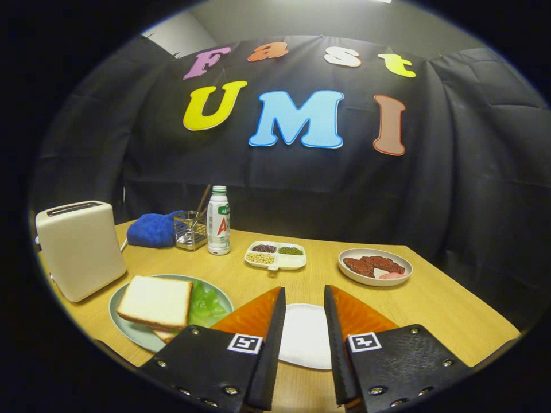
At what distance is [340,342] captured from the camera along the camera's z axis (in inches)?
2.30

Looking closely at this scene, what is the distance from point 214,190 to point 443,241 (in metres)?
0.863

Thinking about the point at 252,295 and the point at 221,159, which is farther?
the point at 221,159

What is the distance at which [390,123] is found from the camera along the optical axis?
1.827 feet

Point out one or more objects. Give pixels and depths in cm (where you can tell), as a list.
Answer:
- white plate (305, 338): 19.3 cm
- matt wood-grain table (428, 297): 24.5 cm
- smooth satin toaster (80, 249)
- greens (204, 304)
- top slice (155, 301)
- wire metal basket (191, 230)

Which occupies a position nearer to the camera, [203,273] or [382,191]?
[203,273]

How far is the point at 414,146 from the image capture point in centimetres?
54.7

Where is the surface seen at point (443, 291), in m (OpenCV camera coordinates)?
(0.367, 0.223, 0.250)

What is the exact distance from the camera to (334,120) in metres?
0.600

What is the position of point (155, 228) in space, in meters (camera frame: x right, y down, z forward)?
(-0.371, 0.070, 0.485)

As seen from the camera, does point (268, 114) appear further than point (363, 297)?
Yes

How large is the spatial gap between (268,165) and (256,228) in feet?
0.901

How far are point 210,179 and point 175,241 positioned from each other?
330 millimetres

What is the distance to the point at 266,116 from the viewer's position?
2.168 ft

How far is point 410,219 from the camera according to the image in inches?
23.09

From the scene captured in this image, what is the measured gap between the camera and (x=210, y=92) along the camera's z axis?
70.9 centimetres

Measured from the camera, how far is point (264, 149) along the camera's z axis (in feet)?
2.206

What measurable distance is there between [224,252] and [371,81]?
36.47 inches
